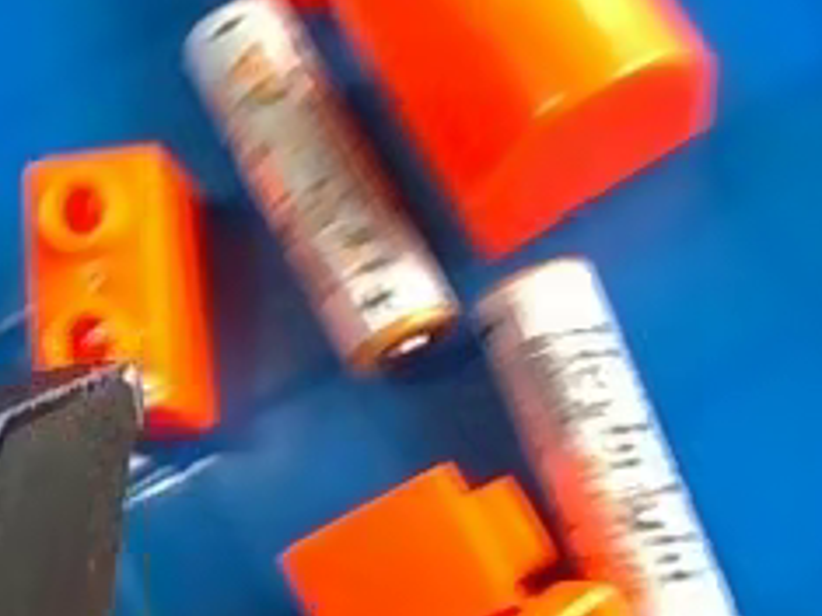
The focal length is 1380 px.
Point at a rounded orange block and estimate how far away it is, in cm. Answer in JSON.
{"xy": [543, 68], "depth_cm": 14.2}
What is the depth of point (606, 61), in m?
0.142
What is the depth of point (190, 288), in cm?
16.8
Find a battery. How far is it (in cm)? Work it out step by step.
Pixel: (383, 299)
Endpoints: (227, 9), (412, 355)
Apparent size = sqrt((412 - 227)**2 + (355 - 9)**2) = 392 px
Real size ~ 4.7 cm
Distance from the camera = focal length * real size / apparent size = 1380 * 4.7 / 392 = 16.5 cm
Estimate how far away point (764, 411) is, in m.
0.164
